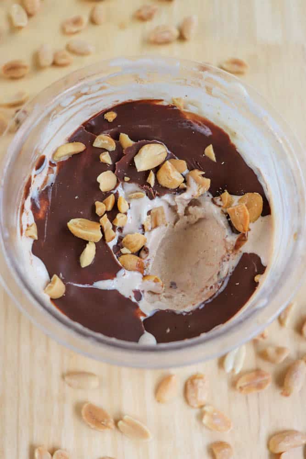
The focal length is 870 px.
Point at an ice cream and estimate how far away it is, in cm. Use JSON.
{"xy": [148, 223], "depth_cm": 32.7}
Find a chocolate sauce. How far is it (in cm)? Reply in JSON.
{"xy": [105, 265], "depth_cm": 31.5}
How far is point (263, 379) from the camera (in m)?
0.326
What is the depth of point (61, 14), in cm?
34.4
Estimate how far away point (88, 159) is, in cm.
31.8
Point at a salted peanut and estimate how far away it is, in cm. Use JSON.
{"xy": [196, 390], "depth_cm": 32.3}
